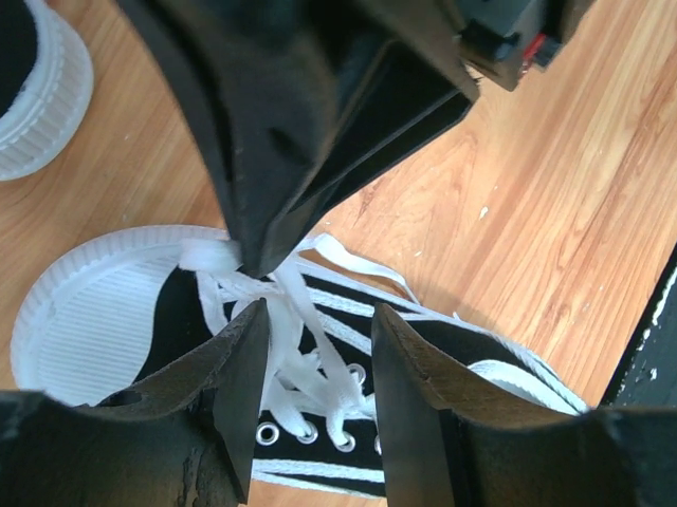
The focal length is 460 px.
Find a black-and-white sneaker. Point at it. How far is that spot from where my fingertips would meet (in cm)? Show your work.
Where the fingertips would meet: at (320, 311), depth ≈ 14.9 cm
Black-and-white sneaker: at (143, 284), depth ≈ 17.1 cm
Ahead = object depth − fingertip depth = 17.1 − 14.9 = 2.2 cm
Right of the fingertips ≈ -6.6 cm
Down from the fingertips ≈ -0.7 cm
Straight-line distance = √(ahead² + right² + down²) = √(2.2² + (-6.6)² + (-0.7)²) = 7.0 cm
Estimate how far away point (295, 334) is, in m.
0.179
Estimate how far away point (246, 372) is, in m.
0.102
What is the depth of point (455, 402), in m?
0.074
